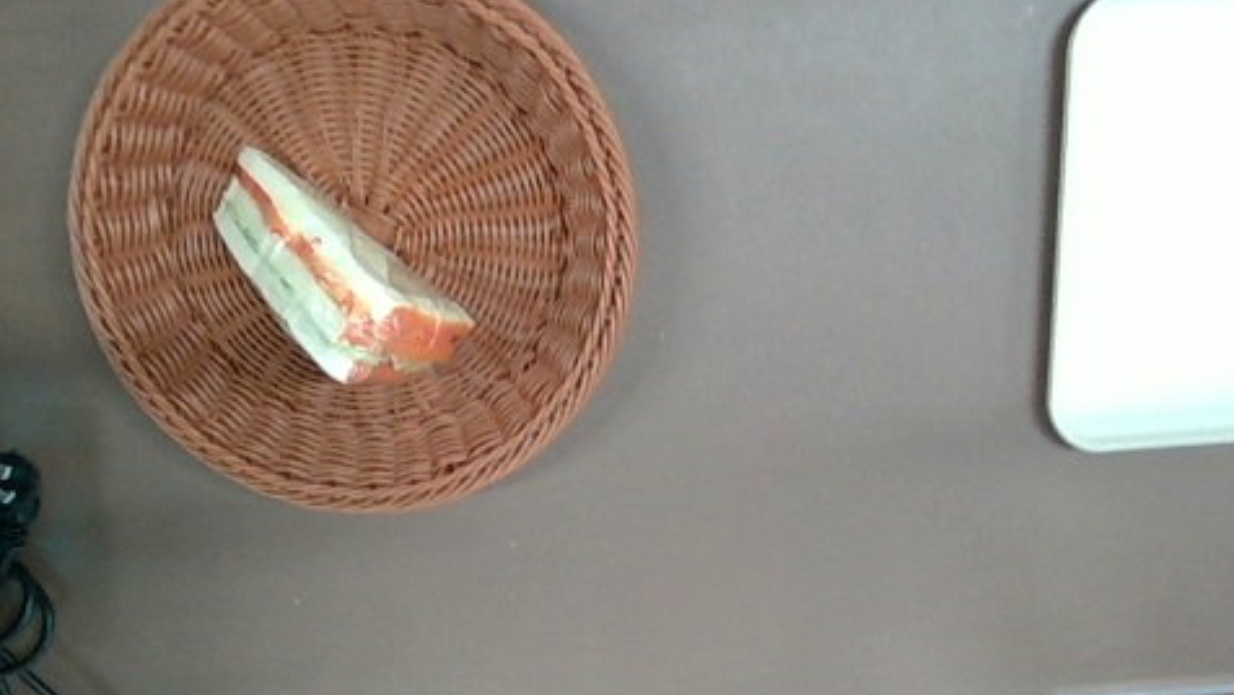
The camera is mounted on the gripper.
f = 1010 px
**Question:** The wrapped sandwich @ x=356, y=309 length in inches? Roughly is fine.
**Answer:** 6

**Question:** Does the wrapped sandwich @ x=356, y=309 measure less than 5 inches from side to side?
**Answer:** Yes

